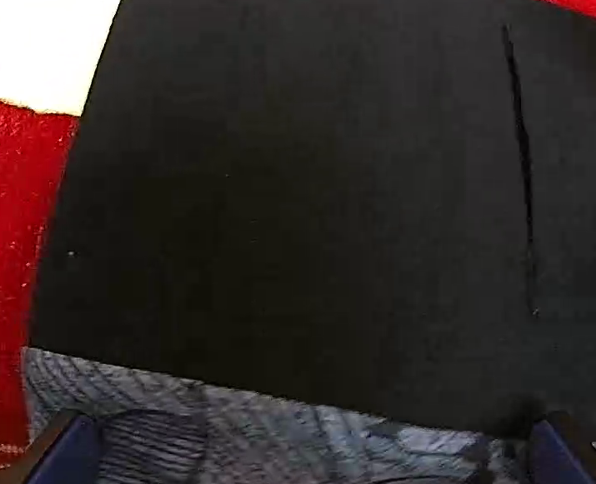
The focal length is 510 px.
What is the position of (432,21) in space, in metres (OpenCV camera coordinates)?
(0.039, -0.066, 0.139)

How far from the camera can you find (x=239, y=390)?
9.4 centimetres

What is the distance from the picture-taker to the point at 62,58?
0.16 m

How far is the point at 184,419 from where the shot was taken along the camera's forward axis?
0.314ft

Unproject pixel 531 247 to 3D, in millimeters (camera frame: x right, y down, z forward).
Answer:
(55, 1, 113)

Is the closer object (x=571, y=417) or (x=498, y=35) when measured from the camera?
(x=571, y=417)

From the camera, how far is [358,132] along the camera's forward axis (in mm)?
120

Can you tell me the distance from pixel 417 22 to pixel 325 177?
6.1cm

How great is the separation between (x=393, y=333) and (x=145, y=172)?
0.07 metres

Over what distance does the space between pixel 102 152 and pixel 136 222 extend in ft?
0.07

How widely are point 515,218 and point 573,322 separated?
0.03m

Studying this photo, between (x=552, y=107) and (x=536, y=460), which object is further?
(x=552, y=107)

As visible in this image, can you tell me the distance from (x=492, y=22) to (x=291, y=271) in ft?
0.34

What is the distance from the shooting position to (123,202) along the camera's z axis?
109 mm

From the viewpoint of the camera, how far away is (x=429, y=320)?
0.341 ft

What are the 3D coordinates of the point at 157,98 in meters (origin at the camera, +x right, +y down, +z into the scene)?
(-0.035, -0.036, 0.121)

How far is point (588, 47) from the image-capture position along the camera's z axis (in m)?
0.14

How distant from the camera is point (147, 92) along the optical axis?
0.12 meters

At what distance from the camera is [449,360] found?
10.1cm

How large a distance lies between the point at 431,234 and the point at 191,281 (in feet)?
0.17

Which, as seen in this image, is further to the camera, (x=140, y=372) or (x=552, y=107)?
(x=552, y=107)
